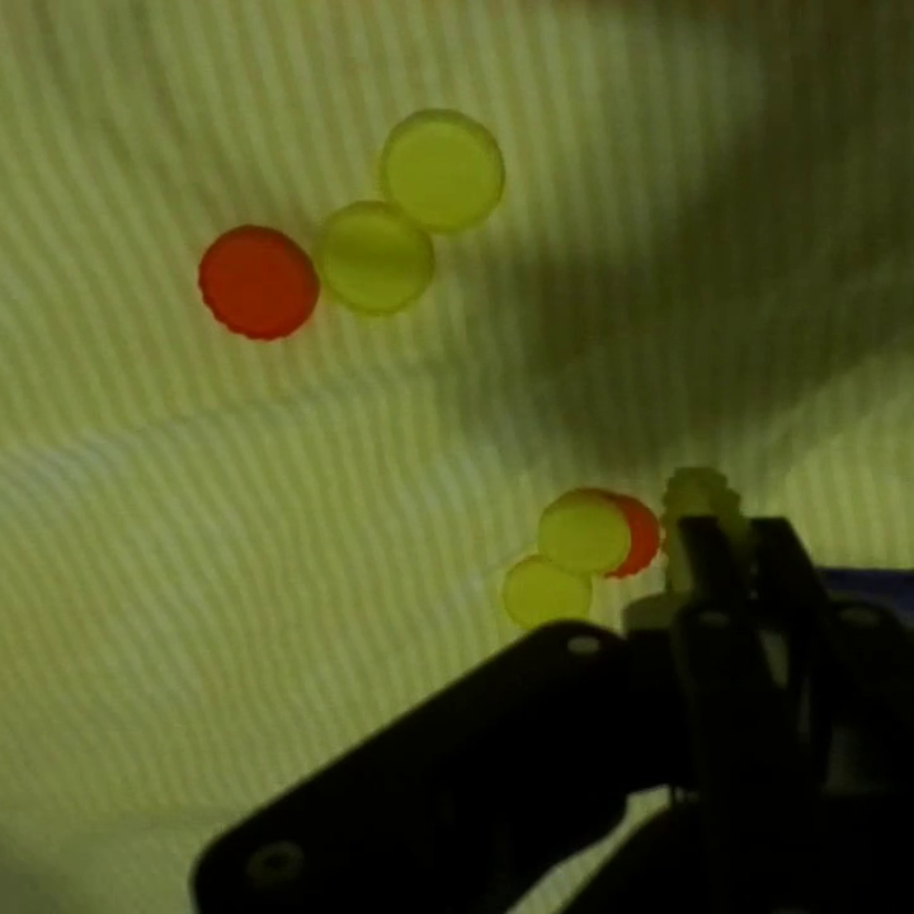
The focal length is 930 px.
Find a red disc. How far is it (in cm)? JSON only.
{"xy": [258, 281], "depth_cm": 26.6}
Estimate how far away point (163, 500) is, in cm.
31.3
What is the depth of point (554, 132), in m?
0.25
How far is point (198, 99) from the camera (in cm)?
24.4
